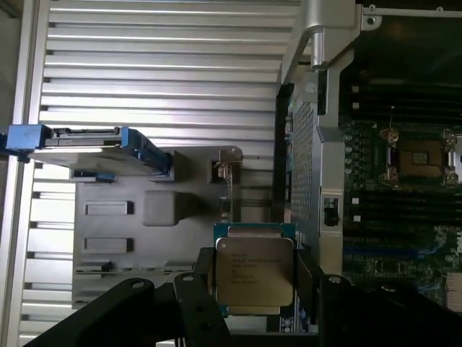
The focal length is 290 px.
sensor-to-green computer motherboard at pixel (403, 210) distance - 0.34m
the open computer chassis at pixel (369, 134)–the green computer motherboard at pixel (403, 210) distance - 0.10m
